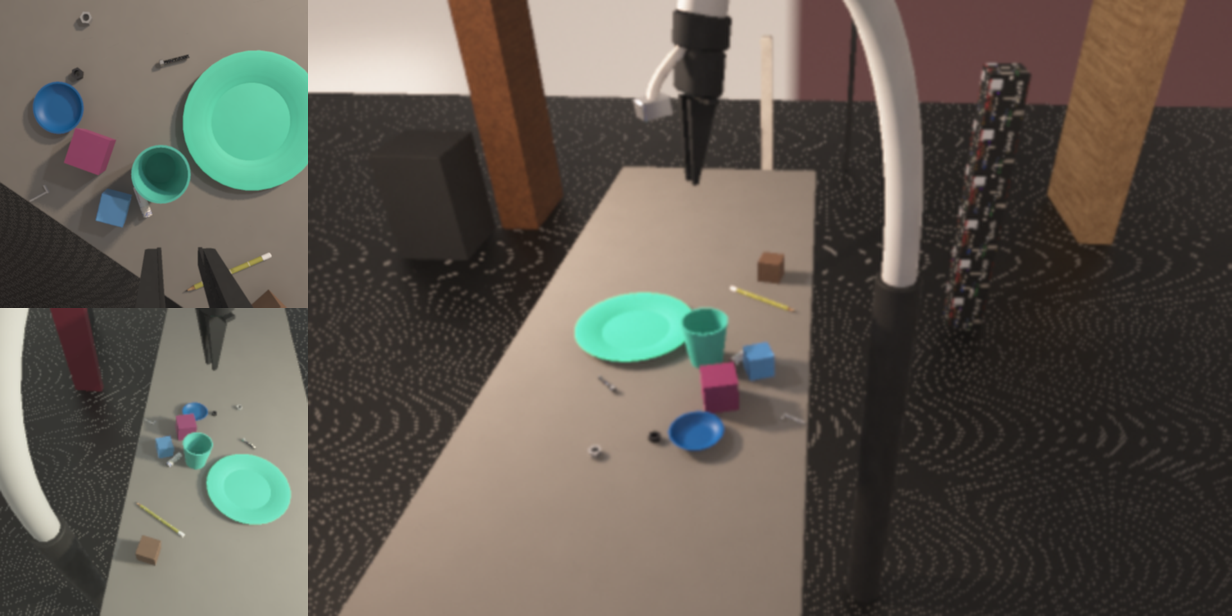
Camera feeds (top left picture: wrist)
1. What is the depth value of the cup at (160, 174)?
0.410 m
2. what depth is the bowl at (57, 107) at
0.406 m
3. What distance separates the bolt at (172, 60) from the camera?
0.394 m
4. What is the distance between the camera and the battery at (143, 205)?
0.403 m
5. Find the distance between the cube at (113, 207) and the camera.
0.377 m
